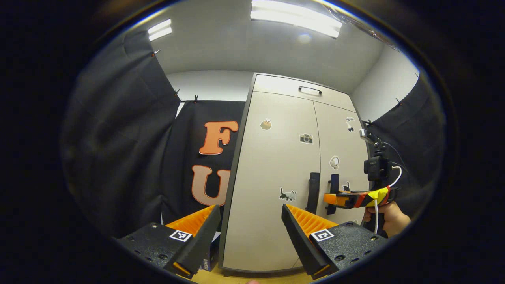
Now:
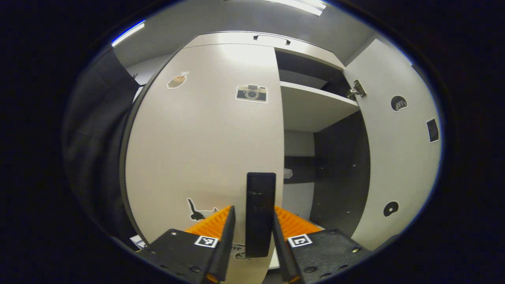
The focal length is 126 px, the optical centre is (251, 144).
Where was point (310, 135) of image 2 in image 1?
hidden
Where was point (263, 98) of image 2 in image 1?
[311, 142]
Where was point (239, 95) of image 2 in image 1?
[301, 140]
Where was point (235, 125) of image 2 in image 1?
[301, 154]
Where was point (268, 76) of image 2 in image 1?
[312, 128]
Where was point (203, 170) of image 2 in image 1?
[289, 173]
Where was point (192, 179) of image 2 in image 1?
[283, 177]
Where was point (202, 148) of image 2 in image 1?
[288, 163]
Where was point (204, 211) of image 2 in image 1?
[287, 192]
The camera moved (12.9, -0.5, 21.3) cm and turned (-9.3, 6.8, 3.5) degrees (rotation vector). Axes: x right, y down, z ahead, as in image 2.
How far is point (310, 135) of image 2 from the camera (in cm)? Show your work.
In image 1: hidden, so can't triangulate
Depth ≈ 49.9 cm
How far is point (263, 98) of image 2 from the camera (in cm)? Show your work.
In image 1: (311, 142)
Lens distortion: too large to triangulate
Depth ≈ 17.9 cm
